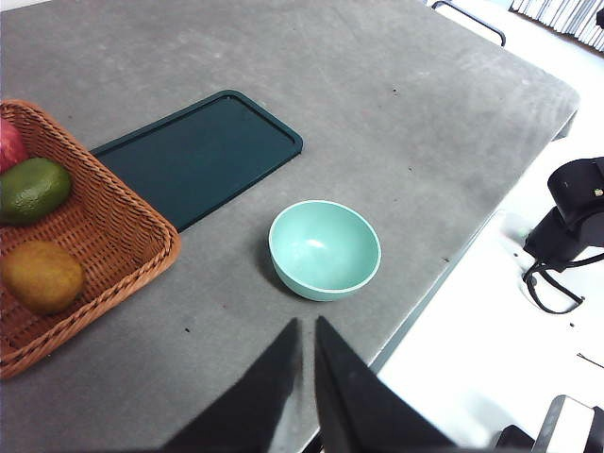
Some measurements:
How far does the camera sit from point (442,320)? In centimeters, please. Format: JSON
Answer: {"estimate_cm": 47.9}
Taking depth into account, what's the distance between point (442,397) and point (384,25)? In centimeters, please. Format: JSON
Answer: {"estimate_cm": 76.4}
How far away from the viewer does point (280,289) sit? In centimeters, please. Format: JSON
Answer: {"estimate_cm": 46.8}
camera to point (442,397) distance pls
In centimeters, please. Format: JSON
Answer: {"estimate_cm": 42.3}
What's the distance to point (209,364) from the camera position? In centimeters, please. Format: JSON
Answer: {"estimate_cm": 40.3}
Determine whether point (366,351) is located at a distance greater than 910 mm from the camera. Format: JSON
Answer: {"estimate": false}
